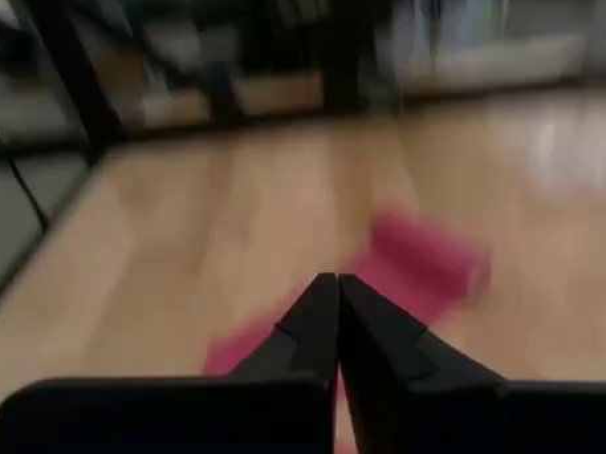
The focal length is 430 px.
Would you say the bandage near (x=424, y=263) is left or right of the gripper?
right

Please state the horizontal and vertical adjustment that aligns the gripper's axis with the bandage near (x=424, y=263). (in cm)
right by 9.4cm / down by 10.2cm

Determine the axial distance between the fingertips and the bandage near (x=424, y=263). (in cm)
21.8cm

